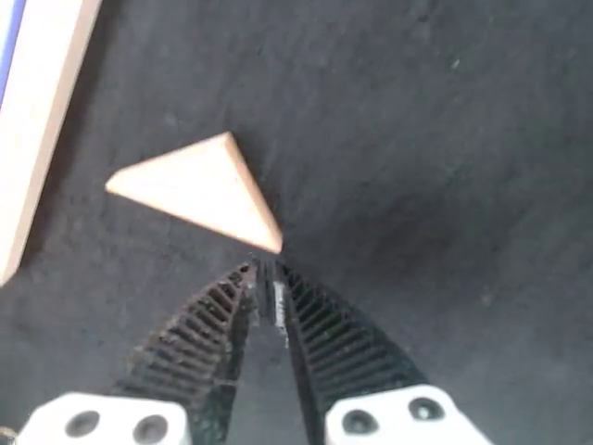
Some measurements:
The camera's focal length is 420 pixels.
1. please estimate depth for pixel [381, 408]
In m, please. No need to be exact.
~0.08 m
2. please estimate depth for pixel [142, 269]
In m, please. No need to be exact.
~0.13 m
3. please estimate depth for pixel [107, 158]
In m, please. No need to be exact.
~0.11 m
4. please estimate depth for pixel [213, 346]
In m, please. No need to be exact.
~0.09 m
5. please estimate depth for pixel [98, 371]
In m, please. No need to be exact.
~0.16 m
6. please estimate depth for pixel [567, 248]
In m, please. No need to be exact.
~0.12 m
